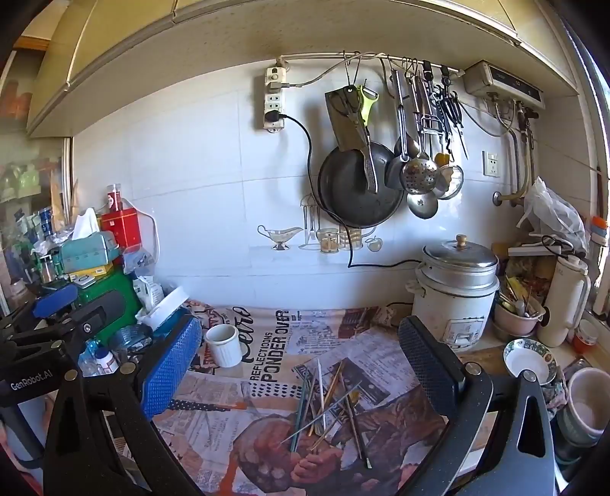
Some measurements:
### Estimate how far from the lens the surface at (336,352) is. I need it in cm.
61.0

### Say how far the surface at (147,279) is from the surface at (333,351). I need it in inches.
23.5

